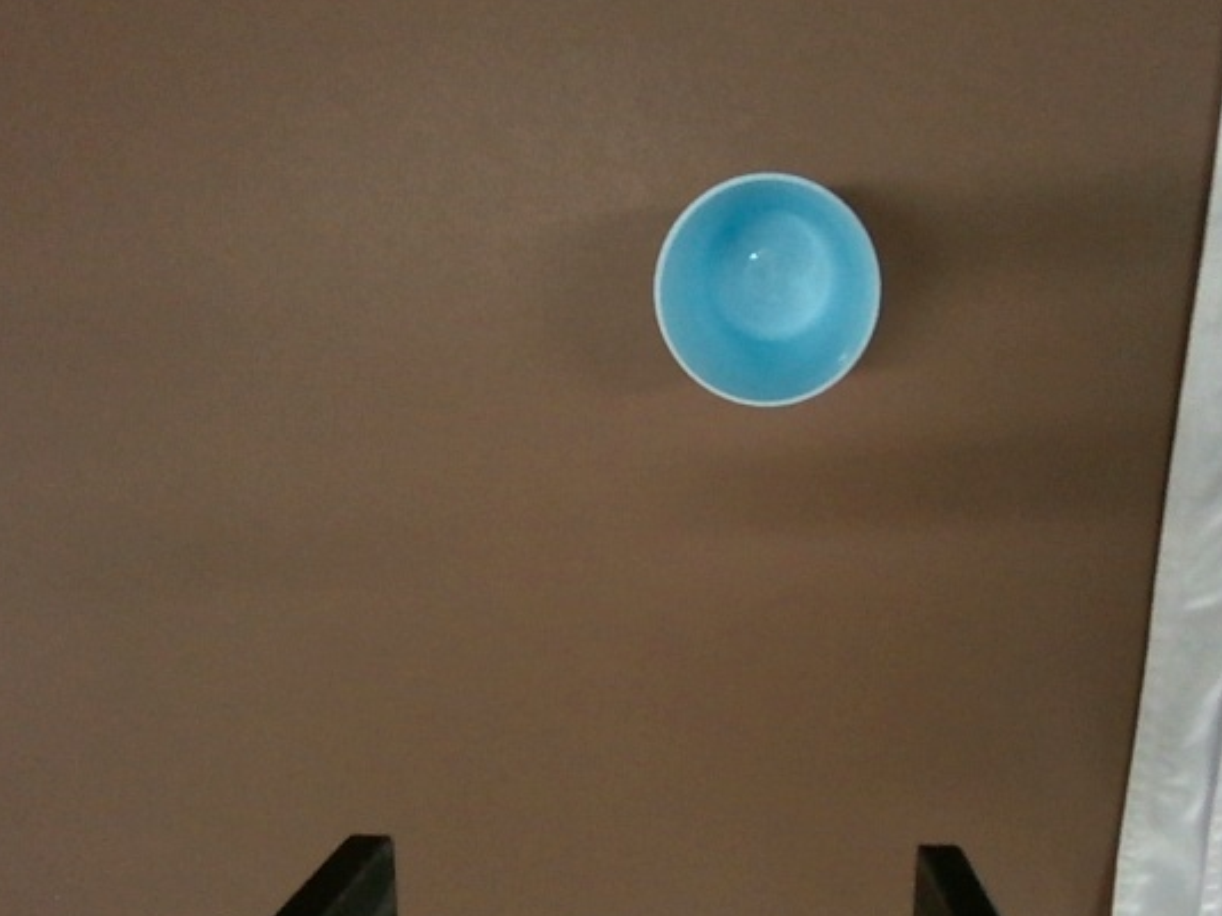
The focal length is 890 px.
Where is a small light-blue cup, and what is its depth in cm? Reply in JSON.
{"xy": [768, 266], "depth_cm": 35.9}
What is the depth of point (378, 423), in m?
0.413
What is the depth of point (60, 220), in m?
0.392
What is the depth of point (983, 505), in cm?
40.2
